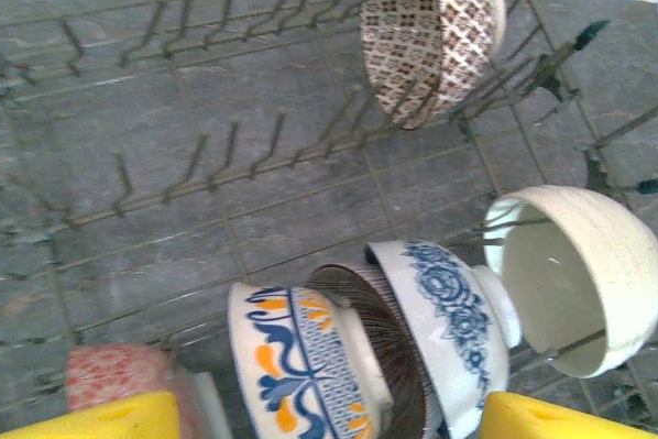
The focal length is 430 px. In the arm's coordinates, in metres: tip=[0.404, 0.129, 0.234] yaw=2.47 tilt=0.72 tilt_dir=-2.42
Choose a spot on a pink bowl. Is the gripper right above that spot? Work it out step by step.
Pink bowl: at (117, 375)
Where the gripper would land: (300, 389)
Offset right in the picture: about -0.078 m
Offset up in the picture: about 0.005 m
Picture right, in the arm's axes = (cos(yaw), sin(yaw)) = (cos(2.47), sin(2.47)) = (-0.783, 0.622)
Picture up, in the arm's axes = (-sin(yaw), cos(yaw)) = (-0.622, -0.783)
Move = offset right * picture right + offset up * picture up = -0.078 * (-0.783, 0.622) + 0.005 * (-0.622, -0.783) = (0.058, -0.052) m
Goal = tip + move = (0.404, 0.129) + (0.058, -0.052) = (0.462, 0.077) m
Length of the move = sqrt(0.058^2 + (-0.052)^2) = 0.078 m
Lined up (within 0.02 m)? 0.078 >= 0.02, so no
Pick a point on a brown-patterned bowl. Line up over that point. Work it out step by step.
Brown-patterned bowl: at (430, 45)
Where the gripper would land: (300, 389)
Offset right in the picture: about 0.096 m
Offset up in the picture: about 0.232 m
Picture right, in the arm's axes = (cos(yaw), sin(yaw)) = (cos(2.47), sin(2.47)) = (-0.783, 0.622)
Picture up, in the arm's axes = (-sin(yaw), cos(yaw)) = (-0.622, -0.783)
Move = offset right * picture right + offset up * picture up = 0.096 * (-0.783, 0.622) + 0.232 * (-0.622, -0.783) = (-0.219, -0.122) m
Goal = tip + move = (0.404, 0.129) + (-0.219, -0.122) = (0.185, 0.007) m
Length of the move = sqrt((-0.219)^2 + (-0.122)^2) = 0.251 m
Lined up to begin with (within 0.02 m)? 0.251 >= 0.02, so no
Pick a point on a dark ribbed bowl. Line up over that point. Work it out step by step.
Dark ribbed bowl: at (397, 375)
Where the gripper would land: (300, 389)
Offset right in the picture: about 0.052 m
Offset up in the picture: about 0.004 m
Picture right, in the arm's axes = (cos(yaw), sin(yaw)) = (cos(2.47), sin(2.47)) = (-0.783, 0.622)
Picture up, in the arm's axes = (-sin(yaw), cos(yaw)) = (-0.622, -0.783)
Move = offset right * picture right + offset up * picture up = 0.052 * (-0.783, 0.622) + 0.004 * (-0.622, -0.783) = (-0.043, 0.029) m
Goal = tip + move = (0.404, 0.129) + (-0.043, 0.029) = (0.361, 0.158) m
Length of the move = sqrt((-0.043)^2 + 0.029^2) = 0.052 m
Lined up to begin with (within 0.02 m)? 0.052 >= 0.02, so no
